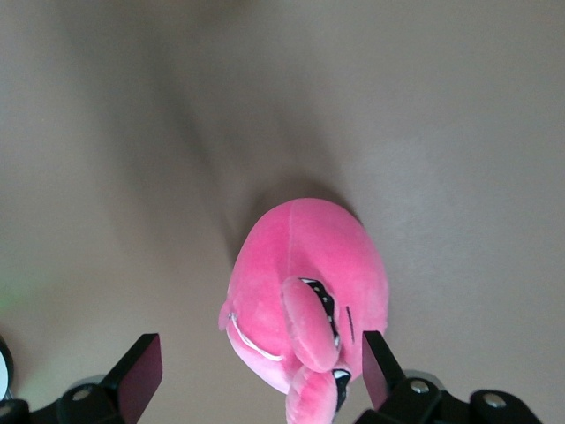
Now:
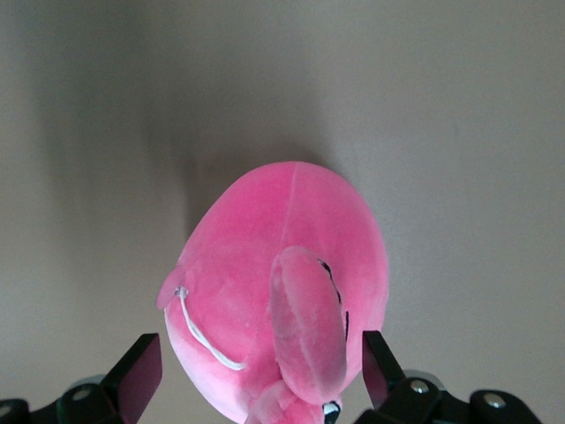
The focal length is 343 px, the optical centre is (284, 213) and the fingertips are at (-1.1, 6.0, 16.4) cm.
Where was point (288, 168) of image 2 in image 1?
[285, 211]
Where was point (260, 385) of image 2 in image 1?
[296, 368]
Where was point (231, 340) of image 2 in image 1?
[270, 342]
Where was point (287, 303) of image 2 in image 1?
[288, 316]
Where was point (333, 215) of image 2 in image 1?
[323, 242]
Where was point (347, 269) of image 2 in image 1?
[340, 278]
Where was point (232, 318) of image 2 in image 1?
[267, 328]
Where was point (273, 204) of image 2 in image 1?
[279, 243]
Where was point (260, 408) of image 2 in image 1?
[295, 381]
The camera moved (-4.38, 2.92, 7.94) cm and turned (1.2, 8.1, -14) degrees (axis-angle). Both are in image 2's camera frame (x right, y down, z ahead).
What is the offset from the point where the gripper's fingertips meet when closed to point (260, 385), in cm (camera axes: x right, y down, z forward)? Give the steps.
Match in image 1: (296, 368)
Lens distortion: small
Corrected for the turn = (296, 368) rotated by (-1.2, -8.1, 14) degrees = (208, 371)
Disparity in x = 208 - 260 = -52 px
Pixels from centre = 208 - 284 = -76 px
Depth = (focal length * move right - pixels from centre * move ahead) / disparity = (343 * (-4.38) - (-76) * 7.94) / (-52) = (-1502.34 - (-603.44)) / (-52) = -898.9 / (-52) = 17.3 cm
Right of the camera = (x - centre x) * depth / focal length = (260 - 284) * 17.3 / 343 = -1.2 cm
Down from the camera = (y - centre y) * depth / focal length = (385 - 213) * 17.3 / 343 = 8.7 cm
Offset = (right, down, depth) - fingertips = (-1.2, 8.7, 17.3) - (-1.1, 6.0, 16.4) = (-0.1, 2.7, 0.9) cm
Would closing now pinch that exact spot? no
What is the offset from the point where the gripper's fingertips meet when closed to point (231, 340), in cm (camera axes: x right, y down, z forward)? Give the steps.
Match in image 1: (270, 342)
Lens distortion: small
Corrected for the turn = (270, 342) rotated by (-1.2, -8.1, 14) degrees = (188, 340)
Disparity in x = 188 - 231 = -43 px
Pixels from centre = 188 - 284 = -96 px
Depth = (focal length * move right - pixels from centre * move ahead) / disparity = (343 * (-4.38) - (-96) * 7.94) / (-43) = (-1502.34 - (-762.24)) / (-43) = -740.1 / (-43) = 17.2 cm
Right of the camera = (x - centre x) * depth / focal length = (231 - 284) * 17.2 / 343 = -2.7 cm
Down from the camera = (y - centre y) * depth / focal length = (340 - 213) * 17.2 / 343 = 6.4 cm
Offset = (right, down, depth) - fingertips = (-2.7, 6.4, 17.2) - (-1.1, 6.0, 16.4) = (-1.6, 0.4, 0.8) cm
Would closing now pinch that exact spot? maybe
